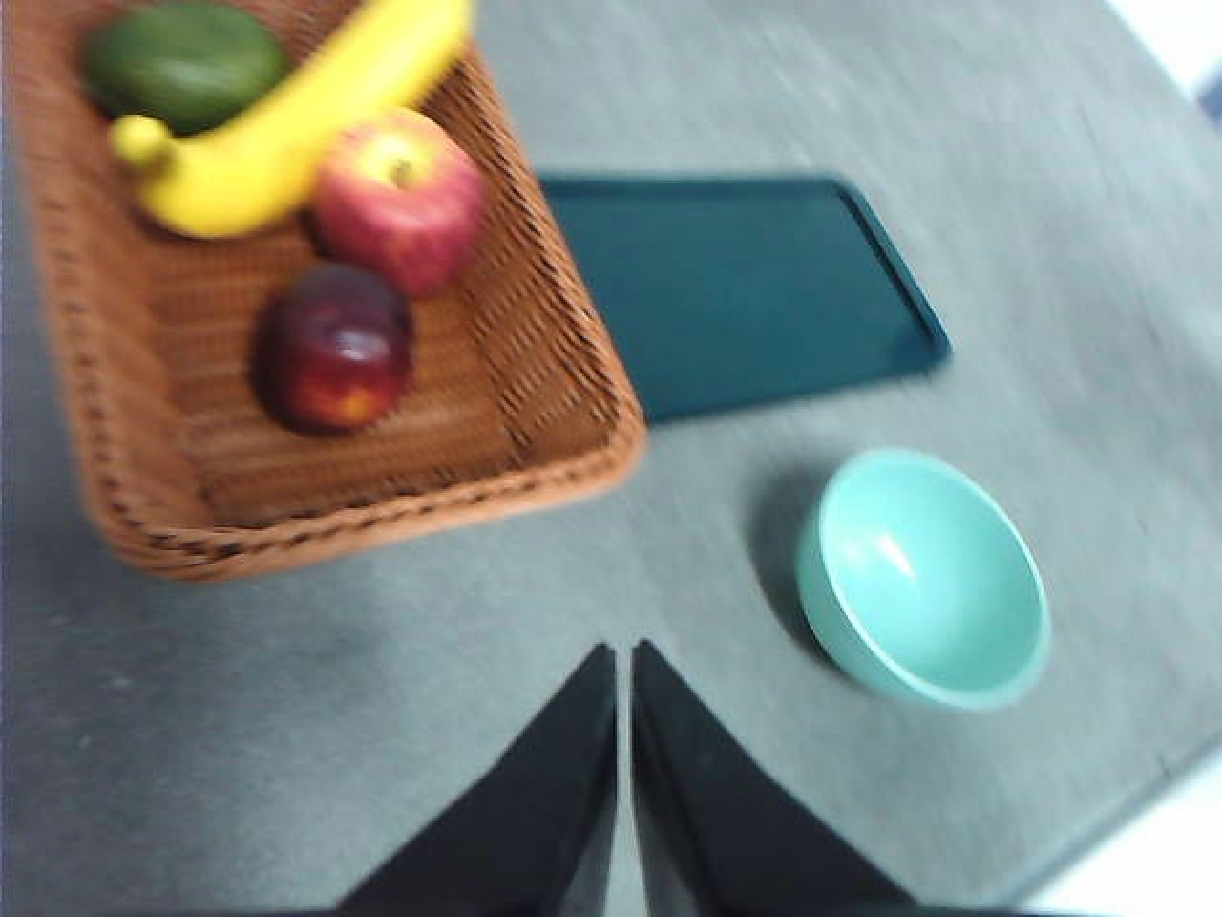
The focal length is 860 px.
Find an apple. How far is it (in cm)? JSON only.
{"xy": [398, 197], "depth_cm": 34.9}
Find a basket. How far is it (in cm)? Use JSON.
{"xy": [556, 383], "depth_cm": 37.7}
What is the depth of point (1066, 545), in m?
0.517
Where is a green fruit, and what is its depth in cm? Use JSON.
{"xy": [184, 58], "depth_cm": 36.1}
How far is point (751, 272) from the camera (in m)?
0.522
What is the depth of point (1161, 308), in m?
0.692
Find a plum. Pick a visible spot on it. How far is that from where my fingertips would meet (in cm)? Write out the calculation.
Where the fingertips would meet: pixel (632, 668), depth ~ 12.3 cm
Plum: pixel (335, 344), depth ~ 31.2 cm
Forward = object depth - fingertip depth = 31.2 - 12.3 = 18.9 cm
Right of the fingertips ~ -10.5 cm
Down from the fingertips ~ -7.1 cm
Total distance = sqrt(forward**2 + right**2 + down**2) = sqrt(18.9**2 + (-10.5)**2 + (-7.1)**2) = 22.8 cm
